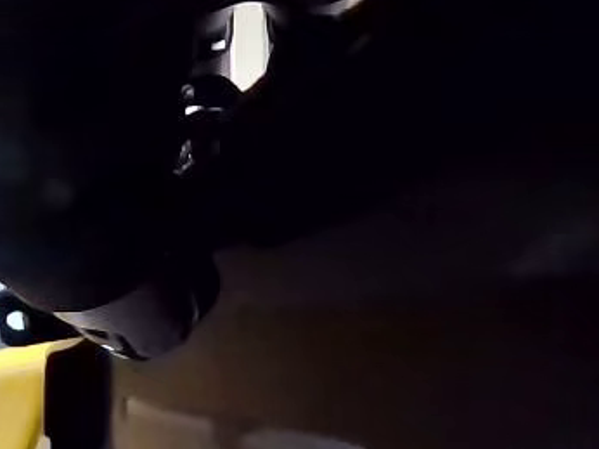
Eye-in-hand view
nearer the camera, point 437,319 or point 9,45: point 9,45
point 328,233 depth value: 94 mm
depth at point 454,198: 90 mm
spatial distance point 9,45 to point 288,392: 80 mm
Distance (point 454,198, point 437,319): 20 mm
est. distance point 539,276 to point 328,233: 32 mm
